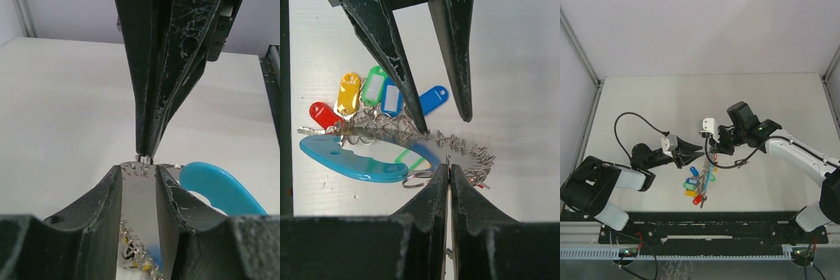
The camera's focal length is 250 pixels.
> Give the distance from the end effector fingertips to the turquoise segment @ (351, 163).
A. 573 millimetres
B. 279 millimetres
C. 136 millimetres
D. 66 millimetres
D
